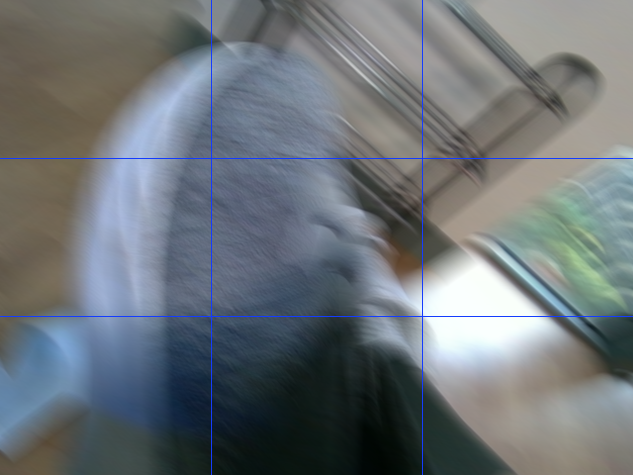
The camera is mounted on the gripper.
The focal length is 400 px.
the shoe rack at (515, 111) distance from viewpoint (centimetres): 73.4
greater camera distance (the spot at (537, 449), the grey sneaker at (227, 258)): spot at (537, 449)
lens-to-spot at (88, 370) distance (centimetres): 9.0
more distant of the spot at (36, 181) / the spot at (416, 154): spot at (416, 154)
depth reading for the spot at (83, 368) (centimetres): 9.2
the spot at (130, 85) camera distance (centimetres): 87.3
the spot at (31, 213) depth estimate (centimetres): 59.8
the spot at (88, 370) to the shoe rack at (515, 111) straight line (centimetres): 82.0
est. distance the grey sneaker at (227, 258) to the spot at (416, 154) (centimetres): 83.9
